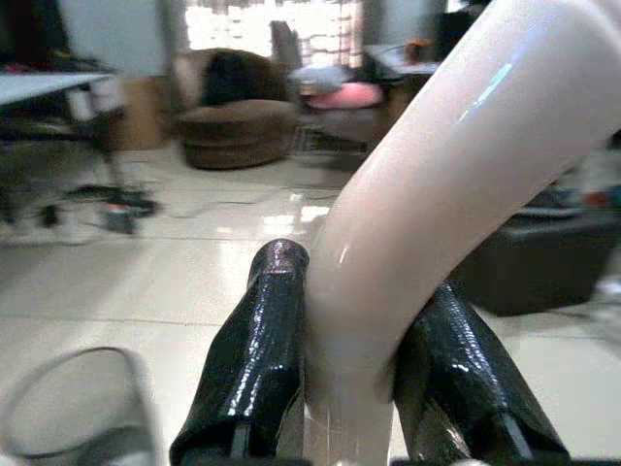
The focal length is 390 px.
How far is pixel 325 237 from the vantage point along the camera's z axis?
7.1 centimetres

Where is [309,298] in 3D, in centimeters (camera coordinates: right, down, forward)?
(0.0, 1.3, 7.3)

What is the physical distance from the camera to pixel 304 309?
0.074 meters

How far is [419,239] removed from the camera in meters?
0.061

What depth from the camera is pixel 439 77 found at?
6.5 cm

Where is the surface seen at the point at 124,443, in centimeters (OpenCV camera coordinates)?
(-34.7, 40.2, 73.3)

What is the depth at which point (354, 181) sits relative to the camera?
70mm

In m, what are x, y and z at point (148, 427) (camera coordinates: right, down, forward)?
(-0.348, 0.429, 0.843)

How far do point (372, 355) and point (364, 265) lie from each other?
18mm

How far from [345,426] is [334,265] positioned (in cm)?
3.8

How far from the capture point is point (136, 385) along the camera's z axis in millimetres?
769

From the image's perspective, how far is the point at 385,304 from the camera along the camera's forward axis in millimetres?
64

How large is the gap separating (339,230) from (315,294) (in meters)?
0.013

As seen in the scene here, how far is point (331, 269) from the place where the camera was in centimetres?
6.8

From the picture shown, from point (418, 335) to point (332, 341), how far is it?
0.015 m

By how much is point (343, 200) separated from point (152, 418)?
99.0 centimetres

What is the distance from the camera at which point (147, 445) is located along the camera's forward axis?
32.01 inches
